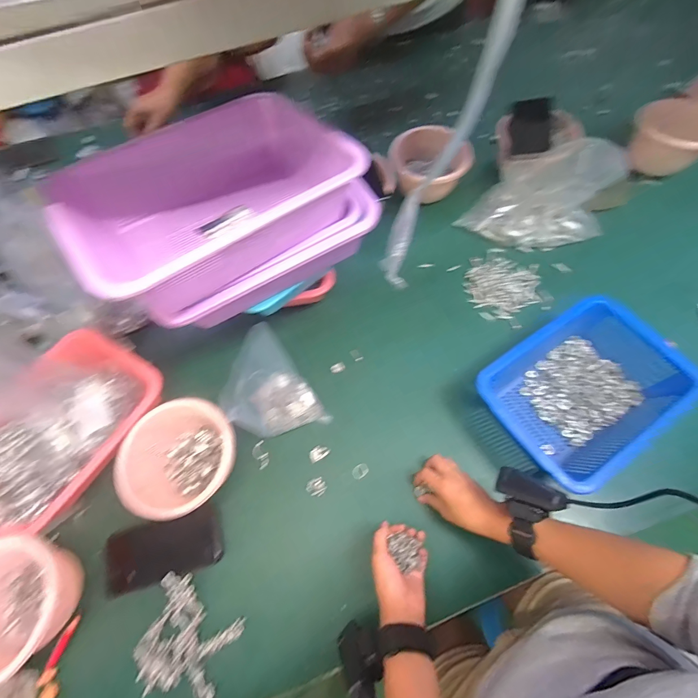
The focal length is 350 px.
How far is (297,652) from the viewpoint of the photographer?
450mm

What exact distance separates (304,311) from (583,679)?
548 mm

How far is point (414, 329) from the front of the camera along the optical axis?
0.615 metres

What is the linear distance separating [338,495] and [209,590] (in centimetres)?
21.2

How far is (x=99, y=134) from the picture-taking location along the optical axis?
82.6 centimetres

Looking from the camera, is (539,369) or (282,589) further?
(539,369)

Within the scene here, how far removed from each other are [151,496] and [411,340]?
45.4cm

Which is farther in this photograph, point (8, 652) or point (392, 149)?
point (392, 149)

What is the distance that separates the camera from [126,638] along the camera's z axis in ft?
1.513

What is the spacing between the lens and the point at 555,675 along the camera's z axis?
298 mm

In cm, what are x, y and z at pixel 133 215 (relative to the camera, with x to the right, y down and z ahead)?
(-27.8, -17.3, 44.9)

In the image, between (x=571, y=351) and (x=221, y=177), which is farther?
(x=571, y=351)

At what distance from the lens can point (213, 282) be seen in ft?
1.326

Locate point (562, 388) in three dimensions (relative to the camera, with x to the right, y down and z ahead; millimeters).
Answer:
(336, 62, 549)

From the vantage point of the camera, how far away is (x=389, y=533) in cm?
45.0

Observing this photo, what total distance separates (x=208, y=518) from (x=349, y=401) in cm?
26.7

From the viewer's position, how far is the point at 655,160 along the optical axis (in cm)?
74.7

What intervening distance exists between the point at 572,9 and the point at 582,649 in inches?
53.32

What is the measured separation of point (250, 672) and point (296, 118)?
0.708 m

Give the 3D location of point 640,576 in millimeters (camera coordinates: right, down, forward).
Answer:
(259, 202, 309)

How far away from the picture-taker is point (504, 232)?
0.664m
